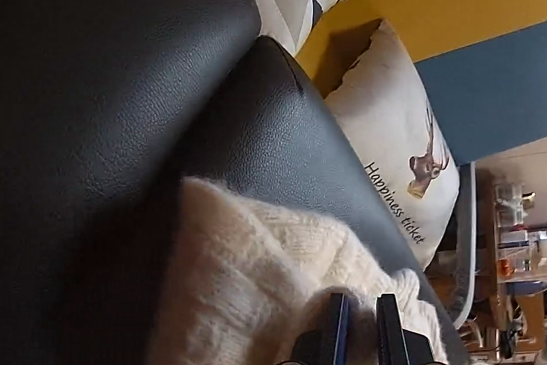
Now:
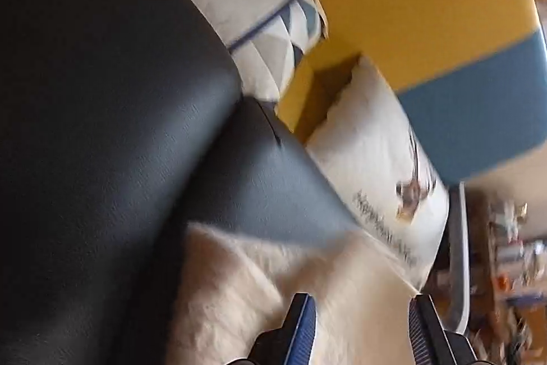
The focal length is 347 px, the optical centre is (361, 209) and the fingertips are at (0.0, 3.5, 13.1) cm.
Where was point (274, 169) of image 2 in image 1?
[293, 122]
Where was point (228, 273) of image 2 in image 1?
[234, 246]
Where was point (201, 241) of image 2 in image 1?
[203, 203]
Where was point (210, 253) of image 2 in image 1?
[212, 219]
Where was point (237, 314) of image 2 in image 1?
[244, 300]
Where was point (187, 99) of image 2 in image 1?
[200, 33]
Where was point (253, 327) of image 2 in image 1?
[264, 316]
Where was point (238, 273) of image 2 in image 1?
[247, 247]
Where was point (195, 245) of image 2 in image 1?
[195, 207]
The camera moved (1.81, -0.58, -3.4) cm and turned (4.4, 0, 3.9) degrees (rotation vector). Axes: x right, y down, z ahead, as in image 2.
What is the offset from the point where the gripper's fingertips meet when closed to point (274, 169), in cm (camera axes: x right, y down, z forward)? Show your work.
Same point in image 1: (293, 122)
Lens distortion: too large to triangulate
Estimated depth ≈ 23.5 cm
Right of the camera ≈ -6.1 cm
Down from the camera ≈ -2.7 cm
Offset = (right, down, depth) - fingertips = (-6.1, -2.7, 23.5) - (0.0, 3.5, 13.1) = (-6.1, -6.2, 10.4) cm
Between the fingers? no
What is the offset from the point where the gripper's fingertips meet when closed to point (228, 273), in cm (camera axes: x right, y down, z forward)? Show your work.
Same point in image 1: (234, 246)
Lens distortion: too large to triangulate
Estimated depth ≈ 13.4 cm
Right of the camera ≈ -5.5 cm
Down from the camera ≈ 2.6 cm
Offset = (right, down, depth) - fingertips = (-5.5, 2.6, 13.4) - (0.0, 3.5, 13.1) = (-5.5, -0.9, 0.3) cm
Between the fingers? no
